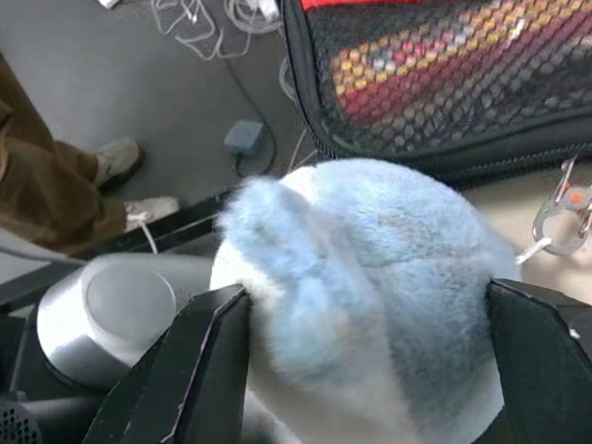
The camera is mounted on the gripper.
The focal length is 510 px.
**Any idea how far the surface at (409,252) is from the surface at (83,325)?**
25.5cm

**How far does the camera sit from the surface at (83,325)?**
29.8cm

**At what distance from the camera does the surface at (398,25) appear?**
18.0cm

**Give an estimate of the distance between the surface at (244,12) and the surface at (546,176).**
139.1cm

